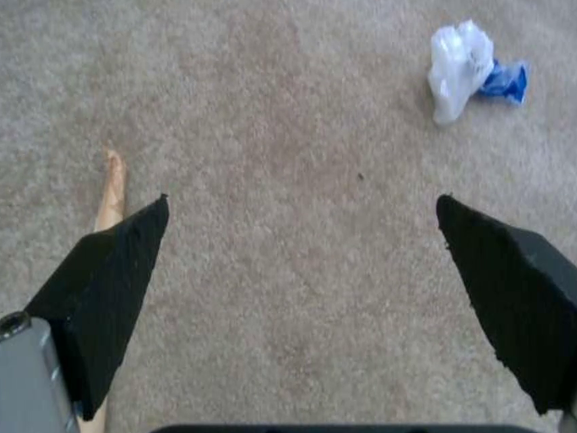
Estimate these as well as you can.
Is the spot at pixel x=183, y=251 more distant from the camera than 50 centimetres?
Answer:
No.
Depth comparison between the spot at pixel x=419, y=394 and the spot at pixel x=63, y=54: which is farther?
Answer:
The spot at pixel x=63, y=54.
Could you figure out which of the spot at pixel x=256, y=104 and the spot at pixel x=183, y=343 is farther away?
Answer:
The spot at pixel x=256, y=104.
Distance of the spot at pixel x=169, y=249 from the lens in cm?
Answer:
24.4 centimetres.
